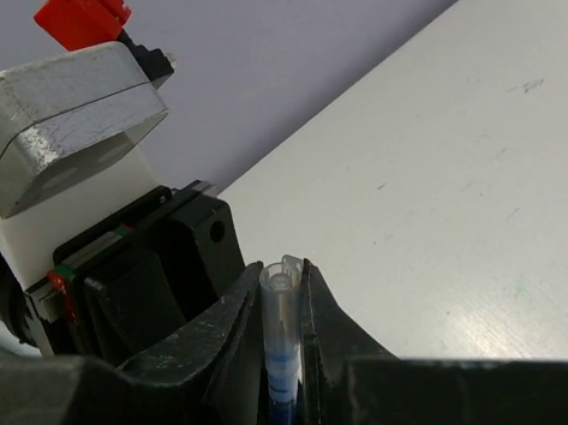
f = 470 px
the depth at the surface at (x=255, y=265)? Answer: 0.144m
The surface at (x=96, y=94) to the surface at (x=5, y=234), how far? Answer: 0.052m
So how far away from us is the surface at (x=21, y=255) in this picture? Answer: 0.140m
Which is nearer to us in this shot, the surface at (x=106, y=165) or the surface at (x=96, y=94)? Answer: the surface at (x=96, y=94)
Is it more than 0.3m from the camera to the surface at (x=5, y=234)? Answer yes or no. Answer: no
